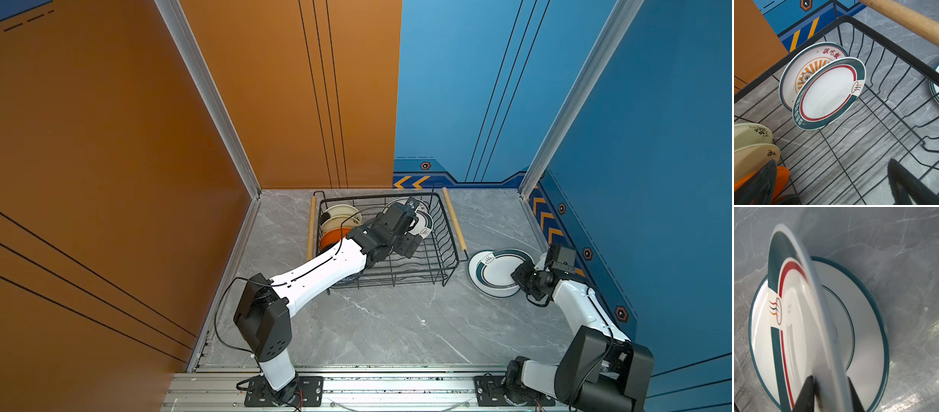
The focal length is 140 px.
Question: Looking at the gripper, is the white teal-rimmed plate at (865,322) off to its left or its right?
Answer: Right.

Question: What's the forward offset of the white teal-rimmed plate at (865,322) from the fingertips along the tool axis?
Answer: 49 millimetres.

